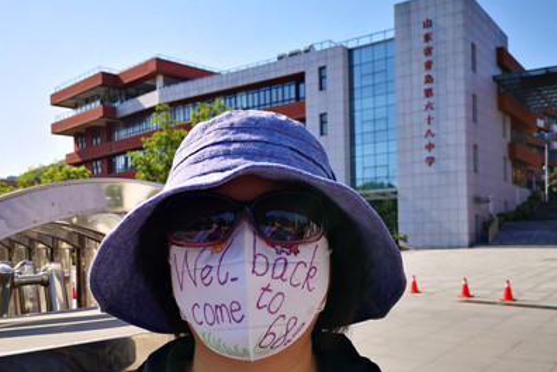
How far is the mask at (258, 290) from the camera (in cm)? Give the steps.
Opposite edges: (170, 282), (329, 282)
Real span ≈ 13.9 cm
Span in pixels = 329 - 170 = 159 px
Focal length ≈ 550 px
Depth = focal length × real span / span in pixels = 550 × 13.9 / 159 = 48.1 cm
